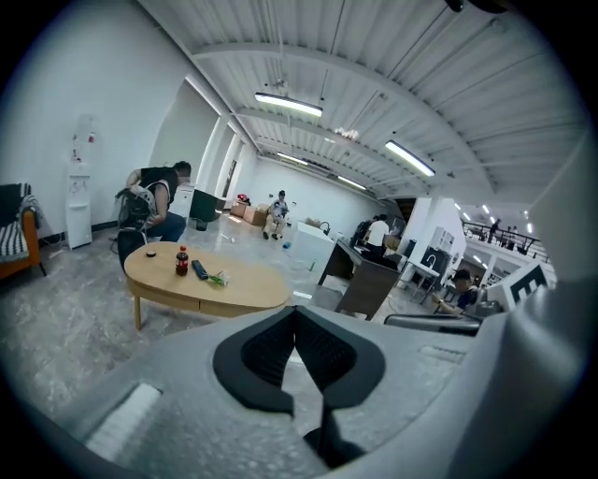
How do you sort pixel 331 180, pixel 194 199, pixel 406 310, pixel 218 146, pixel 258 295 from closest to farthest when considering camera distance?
pixel 258 295 → pixel 406 310 → pixel 194 199 → pixel 218 146 → pixel 331 180

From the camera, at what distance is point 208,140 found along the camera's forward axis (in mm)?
2684

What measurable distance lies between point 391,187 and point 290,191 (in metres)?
3.817

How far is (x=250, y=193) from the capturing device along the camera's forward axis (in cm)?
508.8

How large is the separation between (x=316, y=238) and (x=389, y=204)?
4423mm

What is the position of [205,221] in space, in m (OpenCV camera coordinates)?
(-1.977, -0.348, 2.774)

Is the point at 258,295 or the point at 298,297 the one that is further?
the point at 298,297

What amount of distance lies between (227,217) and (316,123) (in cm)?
339.2

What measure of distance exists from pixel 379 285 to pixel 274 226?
2.990 meters

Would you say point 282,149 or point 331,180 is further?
point 331,180

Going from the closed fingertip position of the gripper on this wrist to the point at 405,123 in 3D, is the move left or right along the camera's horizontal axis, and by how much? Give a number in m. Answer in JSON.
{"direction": "right", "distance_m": 1.777}

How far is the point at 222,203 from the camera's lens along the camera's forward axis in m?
3.248

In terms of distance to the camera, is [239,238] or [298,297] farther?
[239,238]

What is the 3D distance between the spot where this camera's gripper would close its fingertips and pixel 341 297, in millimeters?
2063

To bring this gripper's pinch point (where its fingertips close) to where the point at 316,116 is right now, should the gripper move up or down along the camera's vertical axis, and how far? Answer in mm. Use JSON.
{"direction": "up", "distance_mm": 2568}

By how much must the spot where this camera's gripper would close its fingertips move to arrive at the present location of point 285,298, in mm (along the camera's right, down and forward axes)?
(-68, 310, 682)

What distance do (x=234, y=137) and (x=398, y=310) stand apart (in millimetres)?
5864

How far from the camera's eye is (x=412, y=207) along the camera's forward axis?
430.0cm

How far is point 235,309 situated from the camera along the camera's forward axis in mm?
628

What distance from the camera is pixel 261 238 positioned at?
3.246m

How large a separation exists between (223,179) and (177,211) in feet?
7.797

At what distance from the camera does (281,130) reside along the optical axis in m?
3.504

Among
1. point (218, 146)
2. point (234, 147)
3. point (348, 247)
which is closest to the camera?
point (348, 247)

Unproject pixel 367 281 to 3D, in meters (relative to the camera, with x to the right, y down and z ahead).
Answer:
(0.670, 0.410, 1.204)

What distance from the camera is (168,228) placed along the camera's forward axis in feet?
3.690

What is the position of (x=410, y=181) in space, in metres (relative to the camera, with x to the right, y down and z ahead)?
(3.035, -1.461, 2.992)

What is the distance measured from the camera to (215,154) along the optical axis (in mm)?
2954
